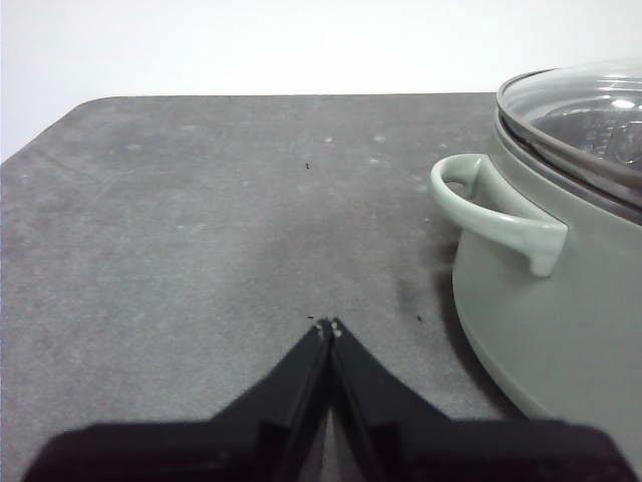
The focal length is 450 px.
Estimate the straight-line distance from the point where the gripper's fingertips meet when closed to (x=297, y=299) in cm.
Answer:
19.4

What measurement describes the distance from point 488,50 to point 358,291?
570 mm

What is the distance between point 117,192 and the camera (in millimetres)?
459

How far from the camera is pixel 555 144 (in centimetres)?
18.2

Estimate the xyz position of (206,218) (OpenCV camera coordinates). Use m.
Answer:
(-0.112, -0.021, 0.416)

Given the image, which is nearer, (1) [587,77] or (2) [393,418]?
(2) [393,418]

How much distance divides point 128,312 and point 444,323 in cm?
21.4

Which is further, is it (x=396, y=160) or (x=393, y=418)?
(x=396, y=160)

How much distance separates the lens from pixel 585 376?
18.4 centimetres

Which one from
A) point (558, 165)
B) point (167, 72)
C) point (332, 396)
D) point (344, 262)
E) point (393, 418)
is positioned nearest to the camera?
point (393, 418)

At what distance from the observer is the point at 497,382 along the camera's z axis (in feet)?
0.79

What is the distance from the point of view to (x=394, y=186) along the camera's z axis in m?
0.47

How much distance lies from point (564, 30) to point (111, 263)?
2.401ft

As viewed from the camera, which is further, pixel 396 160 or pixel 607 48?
pixel 607 48

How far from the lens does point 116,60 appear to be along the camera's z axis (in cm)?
70.2

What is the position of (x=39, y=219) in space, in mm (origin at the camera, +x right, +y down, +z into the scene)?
(-262, -20, 415)

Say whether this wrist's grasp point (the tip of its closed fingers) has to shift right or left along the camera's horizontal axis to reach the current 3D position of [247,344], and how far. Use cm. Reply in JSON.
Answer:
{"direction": "left", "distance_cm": 5.1}

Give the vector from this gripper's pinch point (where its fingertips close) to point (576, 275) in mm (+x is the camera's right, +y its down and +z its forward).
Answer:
(96, -14, 44)

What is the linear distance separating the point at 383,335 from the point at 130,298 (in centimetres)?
17.9

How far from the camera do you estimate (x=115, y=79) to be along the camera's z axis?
28.32 inches

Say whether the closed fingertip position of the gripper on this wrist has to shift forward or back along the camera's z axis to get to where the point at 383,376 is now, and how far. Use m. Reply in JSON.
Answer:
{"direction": "back", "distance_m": 0.037}

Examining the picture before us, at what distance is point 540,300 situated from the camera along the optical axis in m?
0.20

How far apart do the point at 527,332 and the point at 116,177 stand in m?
0.43

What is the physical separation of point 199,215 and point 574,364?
330 mm

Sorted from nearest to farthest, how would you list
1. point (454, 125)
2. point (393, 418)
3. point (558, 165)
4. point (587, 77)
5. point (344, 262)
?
point (393, 418), point (558, 165), point (587, 77), point (344, 262), point (454, 125)

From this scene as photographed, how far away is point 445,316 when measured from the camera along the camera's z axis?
0.31m

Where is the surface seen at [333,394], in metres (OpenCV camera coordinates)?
(0.001, 0.037, 0.110)
